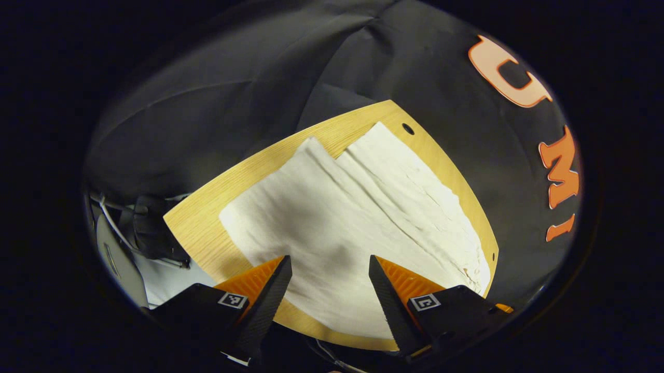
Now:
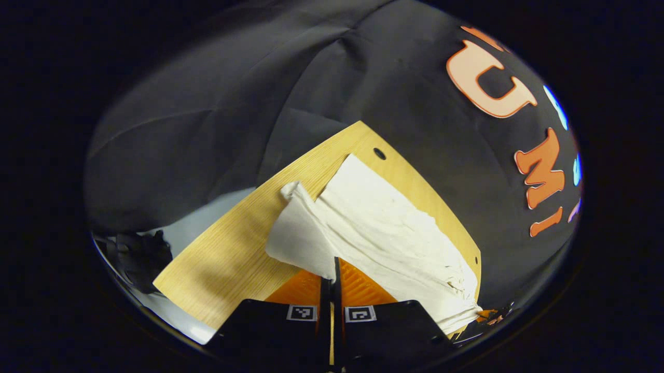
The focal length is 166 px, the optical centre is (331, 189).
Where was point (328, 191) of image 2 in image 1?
[355, 147]
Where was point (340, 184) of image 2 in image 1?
[368, 144]
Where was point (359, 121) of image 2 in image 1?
[389, 100]
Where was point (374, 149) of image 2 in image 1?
[403, 124]
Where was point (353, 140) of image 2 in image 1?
[382, 113]
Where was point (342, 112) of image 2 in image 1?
[372, 90]
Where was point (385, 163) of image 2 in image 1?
[413, 137]
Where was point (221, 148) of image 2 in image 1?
[257, 118]
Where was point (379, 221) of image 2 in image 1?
[402, 184]
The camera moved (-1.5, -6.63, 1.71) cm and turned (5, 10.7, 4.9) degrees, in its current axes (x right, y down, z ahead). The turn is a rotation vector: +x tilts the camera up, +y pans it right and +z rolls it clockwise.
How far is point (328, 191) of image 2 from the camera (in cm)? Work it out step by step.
In image 1: (355, 147)
Lens distortion: too large to triangulate
Estimated depth ~ 29.2 cm
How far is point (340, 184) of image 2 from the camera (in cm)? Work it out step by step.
In image 1: (368, 144)
Lens distortion: too large to triangulate
Estimated depth ~ 31.8 cm
